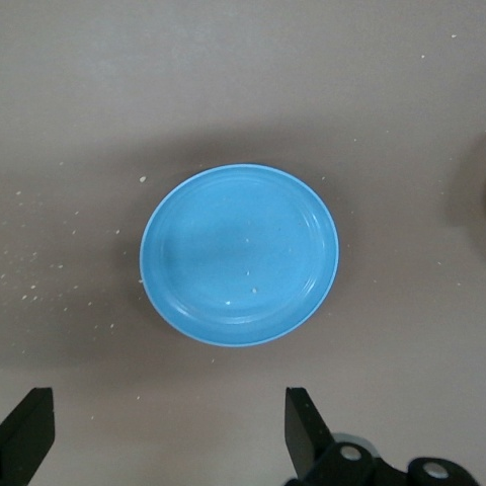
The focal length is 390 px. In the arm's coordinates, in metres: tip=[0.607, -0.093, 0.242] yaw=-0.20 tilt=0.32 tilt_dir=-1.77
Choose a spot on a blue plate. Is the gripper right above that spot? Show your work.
Blue plate: pixel (240, 242)
Where the gripper would land: (184, 212)
Error right in the image ≈ 0.056 m
Error up in the image ≈ -0.035 m
Image right, in the arm's axes = (cos(yaw), sin(yaw)) = (cos(-0.20), sin(-0.20)) = (0.980, -0.199)
Image up, in the arm's axes = (-sin(yaw), cos(yaw)) = (0.199, 0.980)
Move = error right × image right + error up × image up = 0.056 × (0.980, -0.199) + (-0.035) × (0.199, 0.980) = (0.048, -0.045) m
New position = tip + move = (0.607, -0.093) + (0.048, -0.045) = (0.655, -0.138) m
Distance to move = √(0.048² + (-0.045)²) = 0.066 m
Lined up (within 0.02 m)? 0.066 ≥ 0.02, so no
